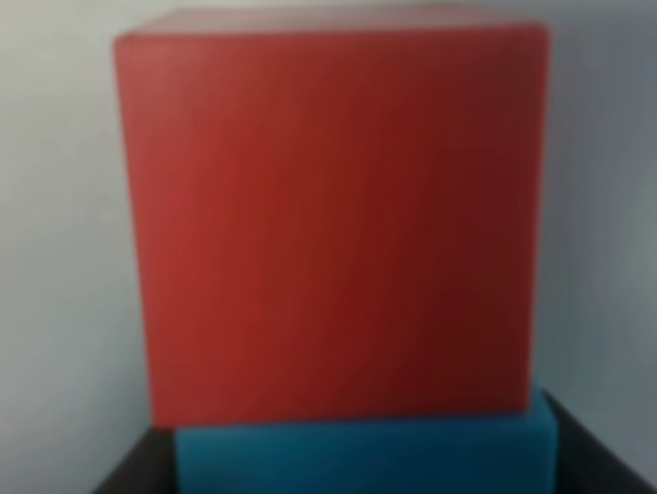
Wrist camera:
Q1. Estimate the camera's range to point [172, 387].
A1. 0.097m

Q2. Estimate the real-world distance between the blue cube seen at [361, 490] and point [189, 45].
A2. 0.054m

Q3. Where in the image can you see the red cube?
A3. [333, 218]

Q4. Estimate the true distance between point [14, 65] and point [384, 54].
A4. 0.061m

